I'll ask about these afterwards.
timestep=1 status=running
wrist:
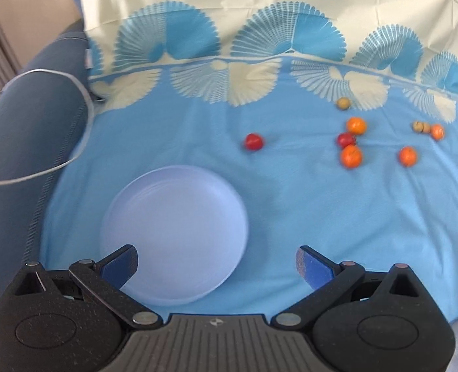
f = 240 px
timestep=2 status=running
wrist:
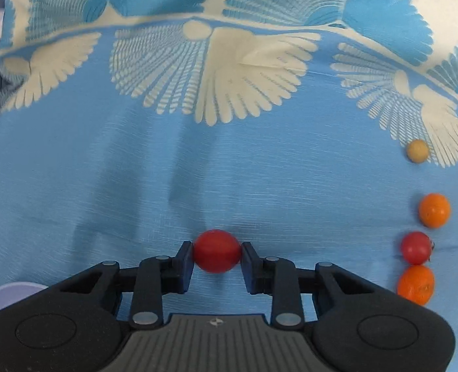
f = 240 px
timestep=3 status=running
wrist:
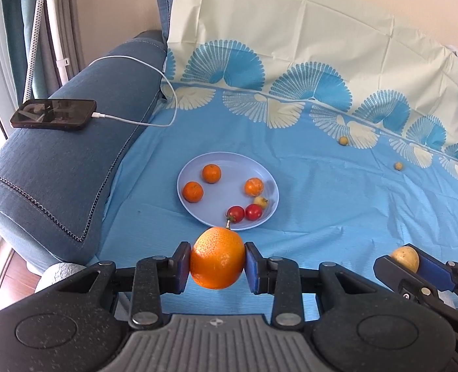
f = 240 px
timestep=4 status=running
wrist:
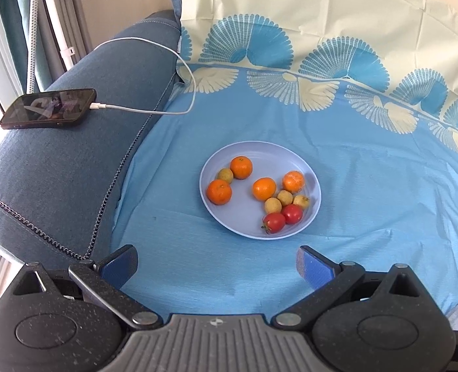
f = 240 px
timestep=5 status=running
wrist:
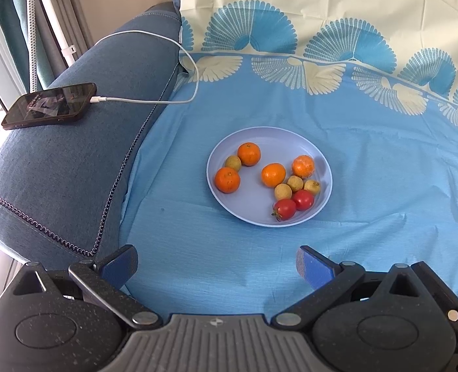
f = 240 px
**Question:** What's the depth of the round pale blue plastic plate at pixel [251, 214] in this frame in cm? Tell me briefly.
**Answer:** Roughly 34.2 cm.

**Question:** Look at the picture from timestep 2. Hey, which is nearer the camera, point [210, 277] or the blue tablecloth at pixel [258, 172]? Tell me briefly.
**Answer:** Point [210, 277] is the nearer one.

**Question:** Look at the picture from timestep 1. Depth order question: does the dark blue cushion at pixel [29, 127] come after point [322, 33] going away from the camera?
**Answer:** No

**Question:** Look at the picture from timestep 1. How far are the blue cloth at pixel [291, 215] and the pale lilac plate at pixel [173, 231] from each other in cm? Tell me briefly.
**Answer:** About 16.3 cm.

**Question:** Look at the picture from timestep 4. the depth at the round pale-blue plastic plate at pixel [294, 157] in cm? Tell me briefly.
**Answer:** About 42.2 cm from the camera.

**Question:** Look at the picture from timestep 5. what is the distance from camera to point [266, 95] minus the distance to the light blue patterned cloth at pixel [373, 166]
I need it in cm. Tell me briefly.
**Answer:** The gap is 11.5 cm.

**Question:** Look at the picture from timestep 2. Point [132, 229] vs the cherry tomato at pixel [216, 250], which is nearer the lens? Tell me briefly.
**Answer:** The cherry tomato at pixel [216, 250] is nearer the lens.

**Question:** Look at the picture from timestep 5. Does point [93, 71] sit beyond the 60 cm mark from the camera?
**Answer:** No

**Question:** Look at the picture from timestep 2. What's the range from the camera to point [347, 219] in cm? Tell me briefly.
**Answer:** 18.0 cm.

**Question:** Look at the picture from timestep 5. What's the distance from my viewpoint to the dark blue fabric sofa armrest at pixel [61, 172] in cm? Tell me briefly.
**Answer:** The camera is 23.9 cm from the dark blue fabric sofa armrest at pixel [61, 172].

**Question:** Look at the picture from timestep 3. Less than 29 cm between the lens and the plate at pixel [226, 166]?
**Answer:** No

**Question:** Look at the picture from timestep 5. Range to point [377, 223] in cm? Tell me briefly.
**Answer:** I'd estimate 30.9 cm.

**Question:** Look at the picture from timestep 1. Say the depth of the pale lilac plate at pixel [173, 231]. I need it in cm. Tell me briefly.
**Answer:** Somewhere near 31.8 cm.

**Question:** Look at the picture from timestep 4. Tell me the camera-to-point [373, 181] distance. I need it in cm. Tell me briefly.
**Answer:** Point [373, 181] sits about 42.2 cm away.

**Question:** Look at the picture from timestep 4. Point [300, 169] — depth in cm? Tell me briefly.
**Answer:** 41.4 cm from the camera.

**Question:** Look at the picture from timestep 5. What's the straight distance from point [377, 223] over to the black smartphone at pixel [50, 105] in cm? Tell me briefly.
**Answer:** Somewhere around 49.8 cm.

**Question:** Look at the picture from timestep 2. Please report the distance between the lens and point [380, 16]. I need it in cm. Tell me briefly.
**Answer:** It's roughly 19.9 cm from the lens.

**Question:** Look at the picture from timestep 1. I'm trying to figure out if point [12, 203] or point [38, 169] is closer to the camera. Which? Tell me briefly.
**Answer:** The nearer one is point [12, 203].

